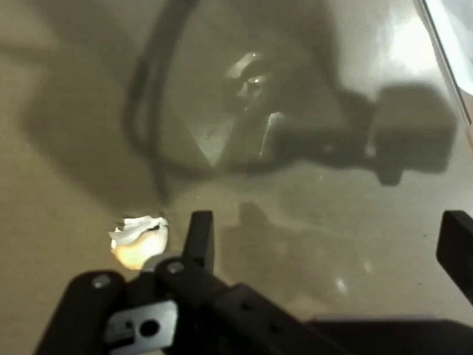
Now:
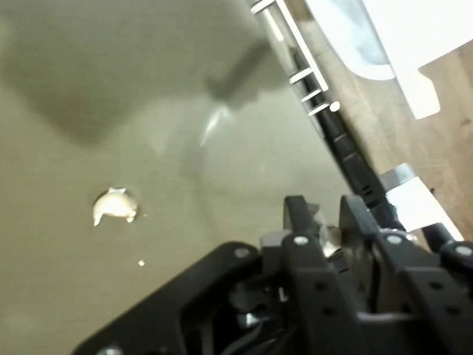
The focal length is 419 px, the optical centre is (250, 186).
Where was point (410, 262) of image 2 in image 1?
on the gripper
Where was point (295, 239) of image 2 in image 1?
on the gripper
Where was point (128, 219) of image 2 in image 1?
hidden
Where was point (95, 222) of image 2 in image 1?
hidden
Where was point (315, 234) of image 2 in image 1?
on the gripper
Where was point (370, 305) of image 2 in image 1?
on the gripper
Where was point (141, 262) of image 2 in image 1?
hidden
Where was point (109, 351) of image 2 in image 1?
on the gripper
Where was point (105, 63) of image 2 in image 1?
[187, 89]
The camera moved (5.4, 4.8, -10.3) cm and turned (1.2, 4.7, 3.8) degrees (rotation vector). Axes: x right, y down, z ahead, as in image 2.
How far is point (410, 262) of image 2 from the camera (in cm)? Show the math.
Same point in image 1: it moves with the camera, so can't triangulate
Depth by eye ≈ 11.7 cm
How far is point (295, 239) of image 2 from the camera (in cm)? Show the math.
Same point in image 1: it moves with the camera, so can't triangulate
Depth by eye ≈ 12.8 cm
